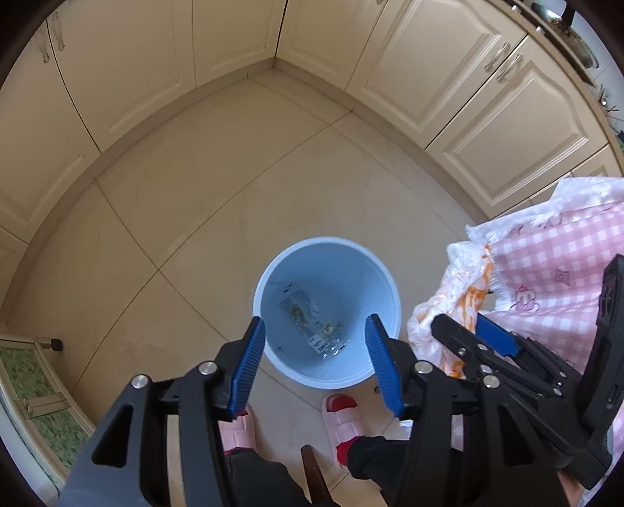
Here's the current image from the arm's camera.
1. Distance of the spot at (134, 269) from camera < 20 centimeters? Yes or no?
no
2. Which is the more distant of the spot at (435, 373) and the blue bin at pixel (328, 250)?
the blue bin at pixel (328, 250)
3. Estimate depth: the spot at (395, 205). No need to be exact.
roughly 79 centimeters
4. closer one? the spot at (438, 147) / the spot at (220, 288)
the spot at (220, 288)
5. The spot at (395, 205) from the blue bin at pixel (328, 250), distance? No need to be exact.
roughly 48 centimeters
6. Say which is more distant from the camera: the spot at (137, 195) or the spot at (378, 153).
the spot at (378, 153)
